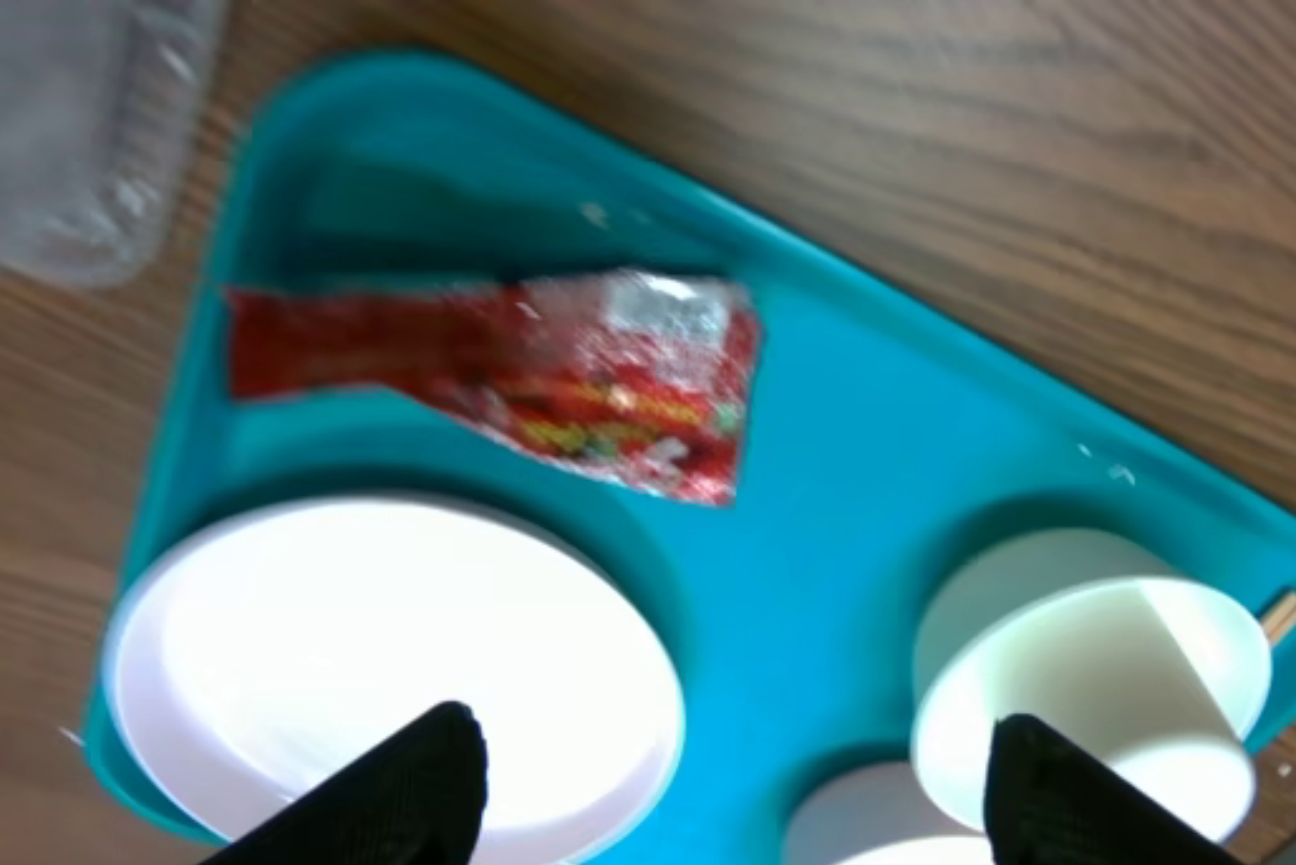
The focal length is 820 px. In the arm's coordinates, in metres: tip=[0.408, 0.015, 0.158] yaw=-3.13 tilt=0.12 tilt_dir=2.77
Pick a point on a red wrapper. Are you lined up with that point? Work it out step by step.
Red wrapper: pixel (593, 366)
Spot straight below the gripper: (681, 316)
Offset right in the picture ≈ -0.024 m
Offset up in the picture ≈ -0.013 m
Picture right, in the arm's axes = (cos(yaw), sin(yaw)) = (cos(-3.13), sin(-3.13)) = (-1.000, -0.012)
Picture up, in the arm's axes = (-sin(yaw), cos(yaw)) = (0.012, -1.000)
Move = offset right × picture right + offset up × picture up = -0.024 × (-1.000, -0.012) + (-0.013) × (0.012, -1.000) = (0.024, 0.013) m
Target = tip + move = (0.408, 0.015) + (0.024, 0.013) = (0.432, 0.028) m
Distance to move = √(0.024² + 0.013²) = 0.027 m
Lined up (within 0.02 m)? 0.027 ≥ 0.02, so no
